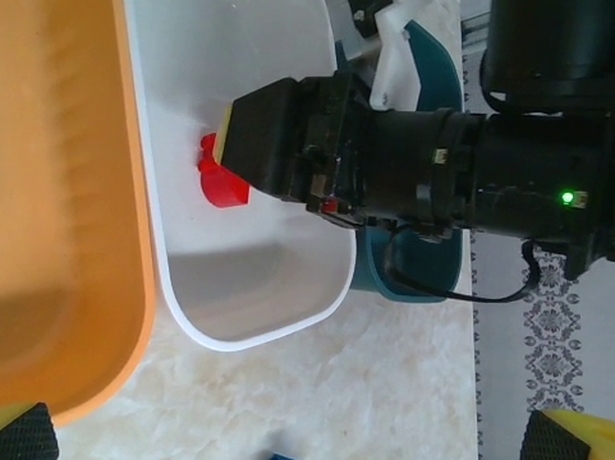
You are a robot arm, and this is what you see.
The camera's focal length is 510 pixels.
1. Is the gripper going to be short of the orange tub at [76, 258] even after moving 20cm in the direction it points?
No
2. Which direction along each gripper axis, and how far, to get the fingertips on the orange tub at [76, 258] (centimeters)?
Go 11.2cm to the left, 4.9cm down and 16.6cm forward.
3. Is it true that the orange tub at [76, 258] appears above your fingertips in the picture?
Yes.
